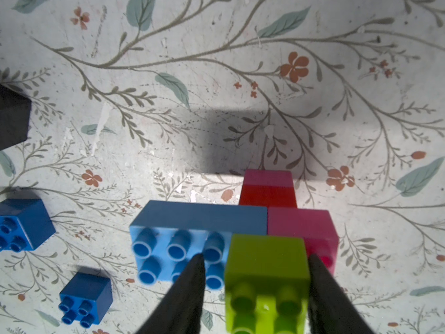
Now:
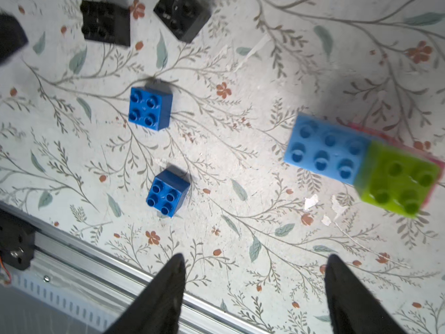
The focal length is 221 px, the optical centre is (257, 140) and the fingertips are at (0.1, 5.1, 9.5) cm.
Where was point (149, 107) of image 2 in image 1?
[6, 233]
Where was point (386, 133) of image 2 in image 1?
[292, 171]
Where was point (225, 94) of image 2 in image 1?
[96, 181]
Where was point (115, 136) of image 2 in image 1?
[8, 256]
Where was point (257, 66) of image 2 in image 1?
[114, 142]
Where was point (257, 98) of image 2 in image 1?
[133, 175]
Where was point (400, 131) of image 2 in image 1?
[308, 164]
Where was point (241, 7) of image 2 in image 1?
[60, 80]
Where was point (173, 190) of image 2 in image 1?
[85, 302]
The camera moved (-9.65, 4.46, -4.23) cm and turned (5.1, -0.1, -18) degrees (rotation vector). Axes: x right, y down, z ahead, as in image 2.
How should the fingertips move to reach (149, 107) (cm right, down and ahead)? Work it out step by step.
Match in image 1: (6, 233)
Lens distortion: small
With the camera's turn undone = (6, 233) rotated by (-5.1, 0.1, 18) degrees = (-19, 171)
Shift in x = -19 − 149 = -168 px
Pixels from centre = -19 − 257 = -276 px
Depth = (focal length × move right − pixels from centre × move ahead) ÷ shift = (221 × (-9.65) − (-276) × (-4.23)) ÷ (-168) = (-2132.65 − 1167.48) ÷ (-168) = -3300.13 ÷ (-168) = 19.6 cm
Right of the camera ≈ -9.6 cm
Down from the camera ≈ -2.7 cm
From the fingertips = (right, down, depth) − fingertips = (-9.6, -2.7, 19.6) − (0.1, 5.1, 9.5) = (-9.7, -7.8, 10.1) cm
Between the fingers? no
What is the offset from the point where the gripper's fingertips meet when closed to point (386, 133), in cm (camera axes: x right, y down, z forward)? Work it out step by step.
Match in image 1: (292, 171)
Lens distortion: small
With the camera's turn undone = (292, 171) rotated by (-5.1, 0.1, 18) degrees = (278, 201)
Shift in x = 278 − 386 = -108 px
Pixels from centre = 278 − 257 = 21 px
Depth = (focal length × move right − pixels from centre × move ahead) ÷ shift = (221 × (-9.65) − 21 × (-4.23)) ÷ (-108) = (-2132.65 − (-88.83)) ÷ (-108) = -2043.82 ÷ (-108) = 18.9 cm
Right of the camera = (x − centre x) × depth ÷ focal length = (386 − 257) × 18.9 ÷ 221 = 11.0 cm
Down from the camera = (y − centre y) × depth ÷ focal length = (133 − 140) × 18.9 ÷ 221 = -0.6 cm
From the fingertips = (right, down, depth) − fingertips = (11.0, -0.6, 18.9) − (0.1, 5.1, 9.5) = (10.9, -5.7, 9.4) cm
Between the fingers? no
